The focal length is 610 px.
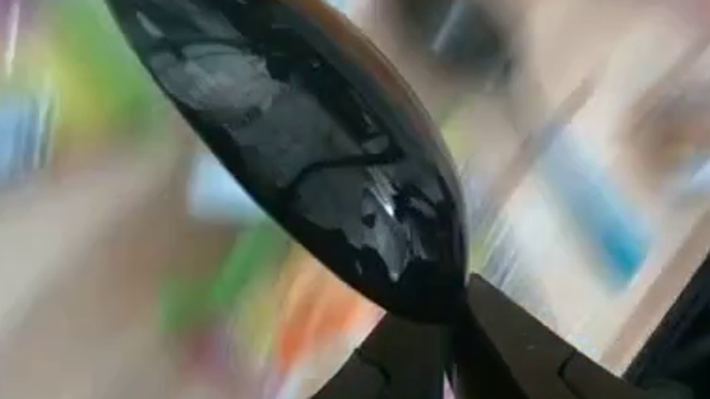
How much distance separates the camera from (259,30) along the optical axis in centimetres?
7.8

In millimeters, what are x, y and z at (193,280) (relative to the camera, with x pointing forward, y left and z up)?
(213, 55, -28)

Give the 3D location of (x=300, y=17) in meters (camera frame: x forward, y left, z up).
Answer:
(0.077, 0.007, 0.023)

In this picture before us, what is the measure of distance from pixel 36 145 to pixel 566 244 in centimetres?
23.4

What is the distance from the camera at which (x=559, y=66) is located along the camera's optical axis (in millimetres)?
290

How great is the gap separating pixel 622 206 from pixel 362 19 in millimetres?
180

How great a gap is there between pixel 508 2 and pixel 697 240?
0.638 ft

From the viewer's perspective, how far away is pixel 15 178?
18.6 cm

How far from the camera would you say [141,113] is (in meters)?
0.201

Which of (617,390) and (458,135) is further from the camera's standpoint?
(458,135)

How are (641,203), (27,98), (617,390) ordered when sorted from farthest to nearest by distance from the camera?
(641,203) → (27,98) → (617,390)

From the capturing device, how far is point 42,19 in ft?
0.612

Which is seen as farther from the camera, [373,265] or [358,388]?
[373,265]

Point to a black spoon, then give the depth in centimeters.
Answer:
(289, 135), 8.2 centimeters

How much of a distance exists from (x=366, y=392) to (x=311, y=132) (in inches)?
1.38

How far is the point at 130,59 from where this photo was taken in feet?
0.651

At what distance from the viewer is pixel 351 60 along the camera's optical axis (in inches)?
3.10

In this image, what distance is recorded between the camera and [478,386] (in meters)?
0.080
